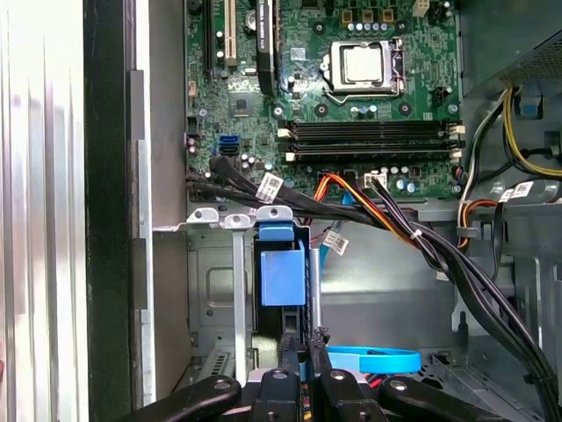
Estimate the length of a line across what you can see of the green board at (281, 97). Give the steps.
True span ≈ 24.4 cm
Edge pixels: (186, 97), (457, 97)
Span in the image = 457 - 186 = 271 px
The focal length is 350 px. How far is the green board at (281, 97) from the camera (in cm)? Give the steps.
Depth = focal length × true span / span in the image = 350 × 24.4 / 271 = 31.5 cm
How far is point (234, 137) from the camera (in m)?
0.302
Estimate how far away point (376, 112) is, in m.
0.309
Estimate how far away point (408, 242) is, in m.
0.254
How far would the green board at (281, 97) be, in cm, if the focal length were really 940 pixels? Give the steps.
Depth = focal length × true span / span in the image = 940 × 24.4 / 271 = 84.6 cm
